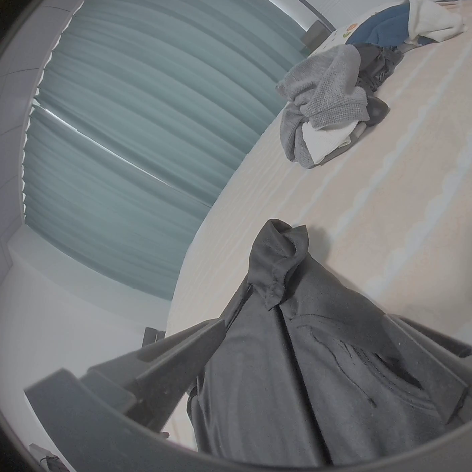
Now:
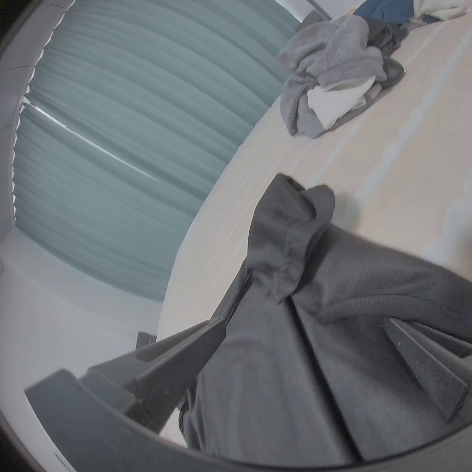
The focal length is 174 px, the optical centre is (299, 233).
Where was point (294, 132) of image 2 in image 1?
[292, 158]
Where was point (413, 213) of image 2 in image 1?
[364, 254]
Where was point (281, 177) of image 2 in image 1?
[270, 222]
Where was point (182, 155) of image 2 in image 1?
[191, 160]
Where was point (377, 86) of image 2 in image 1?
[362, 124]
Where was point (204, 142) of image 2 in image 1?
[212, 148]
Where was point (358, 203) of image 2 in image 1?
[330, 240]
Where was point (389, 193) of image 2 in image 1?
[352, 235]
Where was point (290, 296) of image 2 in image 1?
[278, 305]
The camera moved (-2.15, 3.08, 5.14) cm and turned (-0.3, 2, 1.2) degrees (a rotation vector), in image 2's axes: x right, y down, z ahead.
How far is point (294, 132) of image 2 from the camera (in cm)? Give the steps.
Same point in image 1: (292, 158)
Lens distortion: too large to triangulate
Depth ≈ 31.2 cm
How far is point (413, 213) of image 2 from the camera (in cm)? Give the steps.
Same point in image 1: (364, 254)
Lens distortion: too large to triangulate
Depth ≈ 10.4 cm
